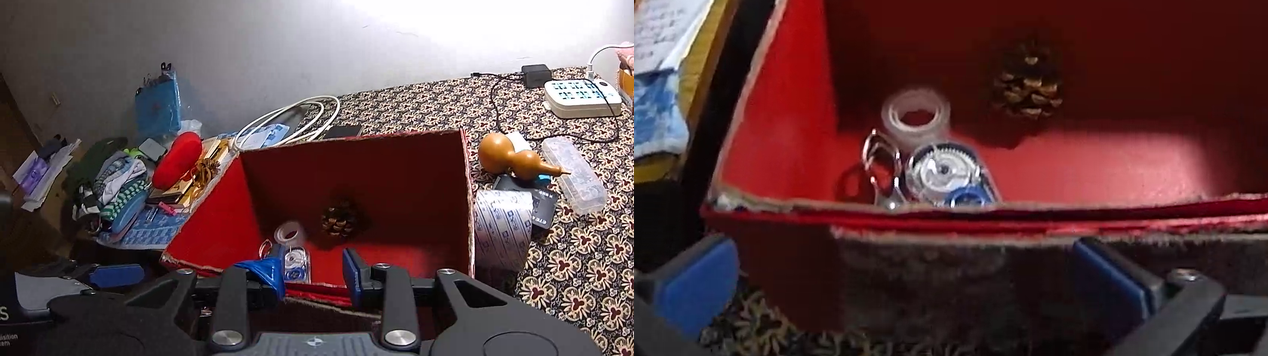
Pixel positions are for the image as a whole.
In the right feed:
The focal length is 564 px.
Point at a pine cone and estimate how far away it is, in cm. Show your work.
Position in the image: (1026, 77)
Edge pixels: (992, 79), (1061, 79)
Size in the image = 1061 − 992 = 69 px
True size ≈ 4.1 cm
Distance = focal length × true size ÷ size in the image = 564 × 4.1 ÷ 69 = 33.5 cm
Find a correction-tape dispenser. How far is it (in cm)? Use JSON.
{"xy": [945, 175], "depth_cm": 31.4}
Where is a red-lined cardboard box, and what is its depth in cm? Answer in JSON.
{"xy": [780, 88], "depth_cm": 25.0}
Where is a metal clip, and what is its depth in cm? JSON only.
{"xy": [882, 160], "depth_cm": 33.3}
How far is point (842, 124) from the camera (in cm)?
35.2
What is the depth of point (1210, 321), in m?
0.08
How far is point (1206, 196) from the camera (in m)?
0.30
